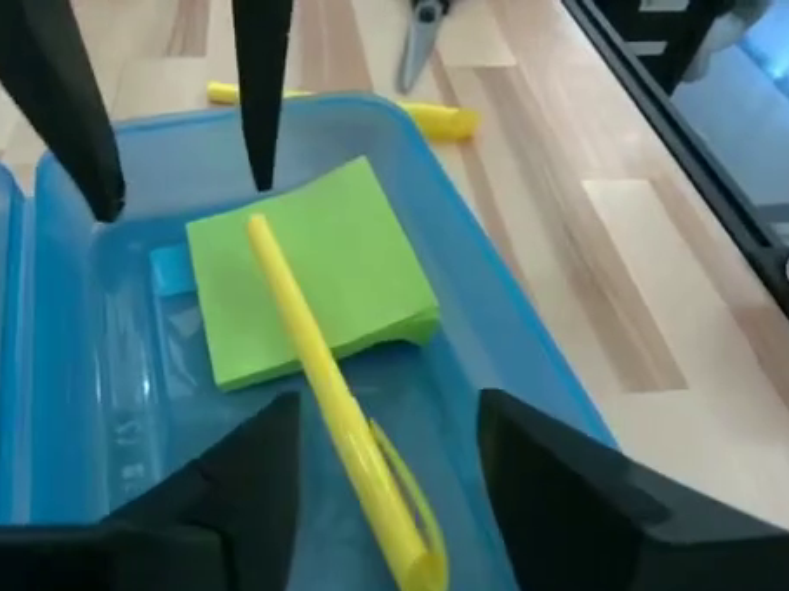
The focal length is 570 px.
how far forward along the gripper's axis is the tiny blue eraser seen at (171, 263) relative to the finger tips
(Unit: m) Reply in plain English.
Approximately 0.117m.
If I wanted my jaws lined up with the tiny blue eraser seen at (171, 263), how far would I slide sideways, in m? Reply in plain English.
That's 0.076m left.
